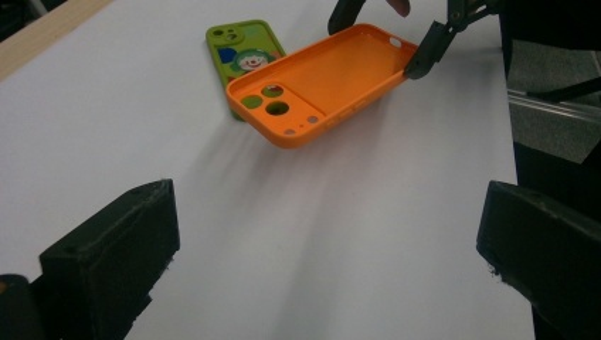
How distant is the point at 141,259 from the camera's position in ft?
0.231

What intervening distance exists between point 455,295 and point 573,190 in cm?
24.7

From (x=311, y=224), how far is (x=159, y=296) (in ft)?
0.369

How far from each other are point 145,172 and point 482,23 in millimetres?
447

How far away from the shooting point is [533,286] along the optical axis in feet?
0.239

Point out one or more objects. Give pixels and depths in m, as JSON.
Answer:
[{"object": "orange case", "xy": [319, 81], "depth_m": 0.236}, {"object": "green case", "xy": [244, 53], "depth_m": 0.334}]

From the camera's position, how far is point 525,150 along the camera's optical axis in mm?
368

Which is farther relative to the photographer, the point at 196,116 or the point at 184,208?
the point at 196,116

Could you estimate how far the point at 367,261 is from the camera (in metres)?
0.217

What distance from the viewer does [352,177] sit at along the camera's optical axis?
0.257 meters

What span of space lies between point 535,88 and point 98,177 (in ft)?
5.256

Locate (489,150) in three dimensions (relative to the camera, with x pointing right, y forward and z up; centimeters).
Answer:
(17.4, 28.1, 1.8)

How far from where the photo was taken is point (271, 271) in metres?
0.210

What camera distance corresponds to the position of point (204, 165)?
0.848ft

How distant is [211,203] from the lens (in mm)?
238

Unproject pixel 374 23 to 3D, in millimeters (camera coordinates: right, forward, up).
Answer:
(95, 393, 189)

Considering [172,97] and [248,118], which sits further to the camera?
[172,97]

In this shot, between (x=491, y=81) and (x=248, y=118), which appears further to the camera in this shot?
(x=491, y=81)
